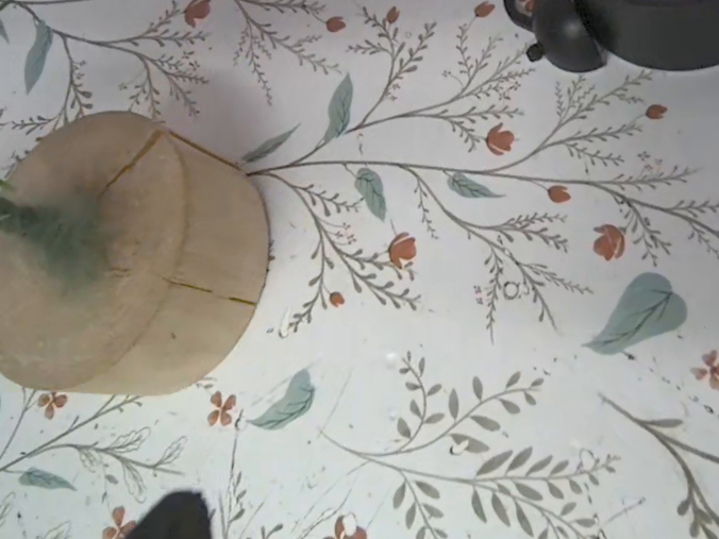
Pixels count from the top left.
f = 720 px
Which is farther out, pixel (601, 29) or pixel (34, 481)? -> Pixel (34, 481).
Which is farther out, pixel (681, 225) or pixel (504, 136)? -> Pixel (504, 136).
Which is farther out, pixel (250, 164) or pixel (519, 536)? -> Pixel (250, 164).
